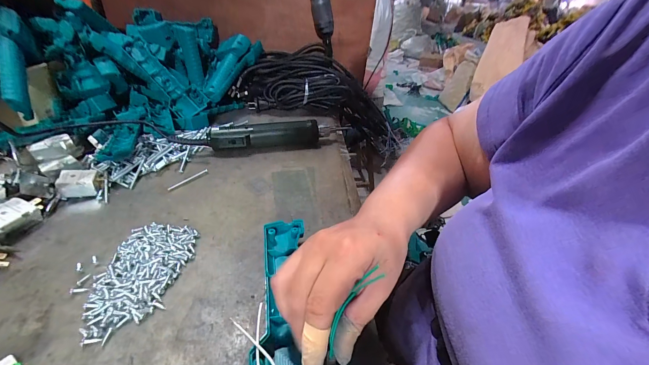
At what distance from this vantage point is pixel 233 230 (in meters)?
0.33

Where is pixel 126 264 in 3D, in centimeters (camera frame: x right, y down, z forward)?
(-19.7, 8.2, 27.4)

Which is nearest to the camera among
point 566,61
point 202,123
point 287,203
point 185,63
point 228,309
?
point 566,61

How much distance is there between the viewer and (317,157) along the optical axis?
1.531 feet

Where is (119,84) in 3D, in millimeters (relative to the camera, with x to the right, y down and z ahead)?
(-370, -177, 498)

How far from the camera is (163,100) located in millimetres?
569

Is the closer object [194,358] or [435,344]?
[194,358]

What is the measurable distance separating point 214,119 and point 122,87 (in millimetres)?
163

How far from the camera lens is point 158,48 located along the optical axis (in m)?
0.53

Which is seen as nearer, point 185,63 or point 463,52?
point 185,63

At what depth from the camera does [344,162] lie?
0.46 m

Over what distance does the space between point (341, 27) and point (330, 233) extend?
0.52m

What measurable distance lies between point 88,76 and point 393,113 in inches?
93.13

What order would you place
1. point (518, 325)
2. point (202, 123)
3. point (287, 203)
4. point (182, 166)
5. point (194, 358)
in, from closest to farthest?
point (518, 325), point (194, 358), point (287, 203), point (182, 166), point (202, 123)

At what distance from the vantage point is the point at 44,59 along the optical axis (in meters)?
0.45

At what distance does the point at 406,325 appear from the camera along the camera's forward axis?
0.29 meters

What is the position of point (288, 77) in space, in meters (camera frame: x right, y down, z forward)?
(-0.075, -0.222, 0.582)

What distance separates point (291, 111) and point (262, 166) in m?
0.22

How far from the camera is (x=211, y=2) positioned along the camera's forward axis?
0.67 m

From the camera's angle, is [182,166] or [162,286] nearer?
[162,286]

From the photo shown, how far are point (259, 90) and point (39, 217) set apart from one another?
40.7 cm

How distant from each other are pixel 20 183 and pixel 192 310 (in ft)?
0.88

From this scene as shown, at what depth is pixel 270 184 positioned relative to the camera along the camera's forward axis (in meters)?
0.40
